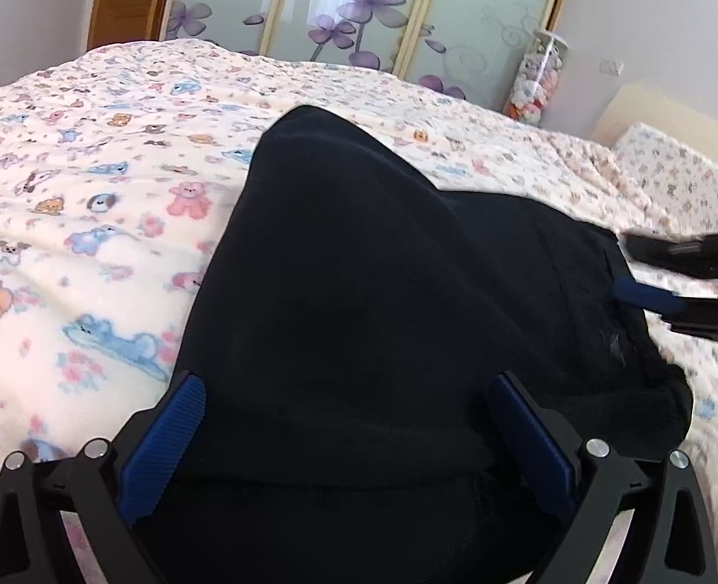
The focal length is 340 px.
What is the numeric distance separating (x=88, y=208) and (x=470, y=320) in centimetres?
23.7

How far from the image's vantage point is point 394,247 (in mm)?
130

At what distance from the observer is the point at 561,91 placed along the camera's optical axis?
1.523 metres

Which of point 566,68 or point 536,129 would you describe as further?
point 566,68

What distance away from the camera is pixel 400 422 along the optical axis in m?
0.100

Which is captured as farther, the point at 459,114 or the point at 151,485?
the point at 459,114

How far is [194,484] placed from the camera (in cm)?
8.3

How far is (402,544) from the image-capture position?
75 millimetres

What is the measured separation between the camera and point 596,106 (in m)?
1.280

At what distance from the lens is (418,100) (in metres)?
0.928

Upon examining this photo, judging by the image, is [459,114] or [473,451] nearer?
[473,451]

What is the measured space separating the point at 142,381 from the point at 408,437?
0.094 meters

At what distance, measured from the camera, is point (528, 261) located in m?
0.178

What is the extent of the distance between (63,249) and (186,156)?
152 mm

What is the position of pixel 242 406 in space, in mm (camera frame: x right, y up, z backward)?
(-36, -36, -99)

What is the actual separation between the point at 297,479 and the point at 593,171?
1.147 meters

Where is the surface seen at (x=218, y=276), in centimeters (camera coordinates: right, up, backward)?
(-5.5, 0.6, -12.6)

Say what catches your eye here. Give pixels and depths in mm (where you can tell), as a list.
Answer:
- bed stand frosted wardrobe doors (377, 1): 1466 mm
- bedspread (71, 230): 153 mm
- dark pants (377, 308): 118 mm
- pillow (679, 168)
